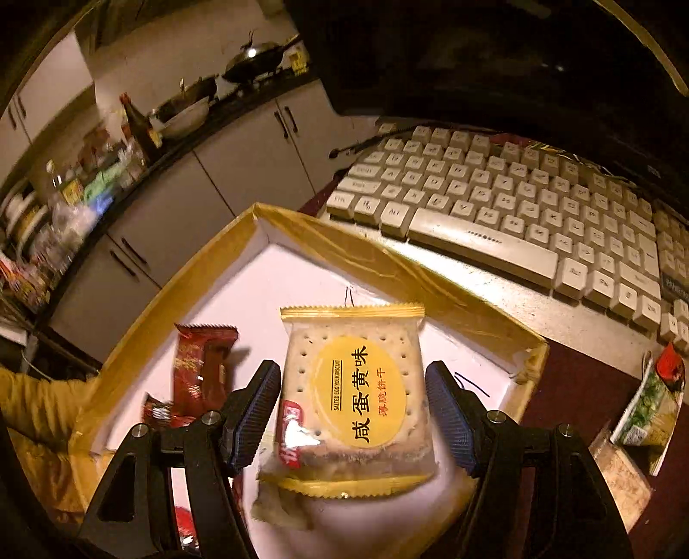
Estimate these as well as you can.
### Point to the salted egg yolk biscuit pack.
(358, 396)

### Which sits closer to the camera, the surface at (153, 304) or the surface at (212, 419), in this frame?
The surface at (212, 419)

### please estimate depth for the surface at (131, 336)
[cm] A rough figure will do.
16 centimeters

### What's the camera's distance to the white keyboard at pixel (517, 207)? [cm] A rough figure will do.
16 centimeters

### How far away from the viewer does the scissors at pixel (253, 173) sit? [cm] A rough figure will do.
This photo doesn't show any scissors.

